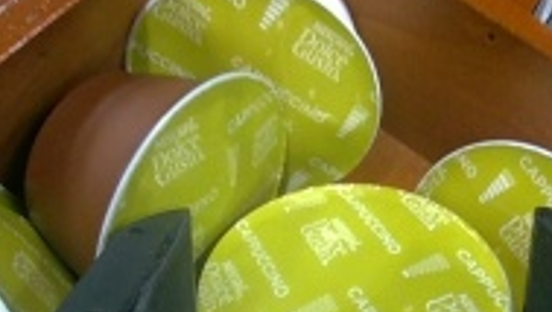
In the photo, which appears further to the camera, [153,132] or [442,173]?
[442,173]

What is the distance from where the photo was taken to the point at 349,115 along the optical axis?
5.10 inches

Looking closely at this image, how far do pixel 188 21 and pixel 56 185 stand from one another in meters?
0.041

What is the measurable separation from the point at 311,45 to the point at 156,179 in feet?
0.136

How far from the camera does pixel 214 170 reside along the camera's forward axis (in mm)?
100

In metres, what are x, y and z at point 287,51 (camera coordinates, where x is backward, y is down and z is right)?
(-0.124, -0.020, 0.002)

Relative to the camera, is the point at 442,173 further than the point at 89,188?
Yes

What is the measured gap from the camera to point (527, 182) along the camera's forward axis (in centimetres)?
11.8

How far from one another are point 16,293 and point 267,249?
3.6 centimetres

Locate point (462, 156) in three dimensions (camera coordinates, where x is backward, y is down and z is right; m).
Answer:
(-0.128, 0.000, 0.038)

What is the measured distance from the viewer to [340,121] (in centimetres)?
13.1

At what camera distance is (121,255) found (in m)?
0.079

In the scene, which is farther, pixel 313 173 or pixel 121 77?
pixel 313 173

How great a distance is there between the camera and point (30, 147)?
117mm

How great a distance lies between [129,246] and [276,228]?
2.5 centimetres

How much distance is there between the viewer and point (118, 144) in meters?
0.102

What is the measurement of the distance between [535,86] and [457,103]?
19 millimetres

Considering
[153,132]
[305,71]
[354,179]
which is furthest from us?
[354,179]

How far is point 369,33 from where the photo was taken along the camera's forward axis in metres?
0.146

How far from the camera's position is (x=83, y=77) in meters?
0.122

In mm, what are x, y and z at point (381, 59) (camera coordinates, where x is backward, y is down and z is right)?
(-150, -22, 25)

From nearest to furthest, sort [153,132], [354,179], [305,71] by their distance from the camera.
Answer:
[153,132]
[305,71]
[354,179]

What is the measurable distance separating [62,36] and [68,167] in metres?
0.023
